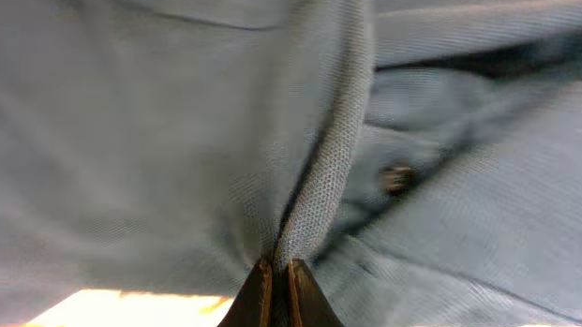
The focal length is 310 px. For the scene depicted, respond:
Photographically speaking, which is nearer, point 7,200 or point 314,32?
point 314,32

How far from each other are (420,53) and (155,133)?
110 millimetres

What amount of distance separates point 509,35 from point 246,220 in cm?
11.3

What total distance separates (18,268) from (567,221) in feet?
0.747

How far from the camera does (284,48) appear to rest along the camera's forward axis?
116 mm

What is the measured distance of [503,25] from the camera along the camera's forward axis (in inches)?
4.01

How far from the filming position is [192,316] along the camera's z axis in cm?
13.7

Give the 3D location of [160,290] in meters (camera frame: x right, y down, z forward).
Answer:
(-0.060, 0.058, 0.138)

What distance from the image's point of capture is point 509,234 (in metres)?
0.108

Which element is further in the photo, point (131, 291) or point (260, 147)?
point (131, 291)

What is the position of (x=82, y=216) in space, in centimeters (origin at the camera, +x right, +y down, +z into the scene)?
(-9.5, 2.4, 13.6)

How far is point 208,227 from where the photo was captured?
0.128 m

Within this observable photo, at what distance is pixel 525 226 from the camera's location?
10.8 centimetres

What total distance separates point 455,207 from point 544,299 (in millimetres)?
44

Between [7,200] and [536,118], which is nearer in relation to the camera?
[536,118]

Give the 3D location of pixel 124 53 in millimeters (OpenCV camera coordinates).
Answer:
(-72, -47, 128)

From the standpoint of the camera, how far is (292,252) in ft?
0.338

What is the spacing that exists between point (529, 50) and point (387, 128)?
0.181 feet

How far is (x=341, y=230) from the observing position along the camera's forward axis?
4.61 inches

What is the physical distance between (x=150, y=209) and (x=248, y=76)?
0.073 m

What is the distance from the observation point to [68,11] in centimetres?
12.8
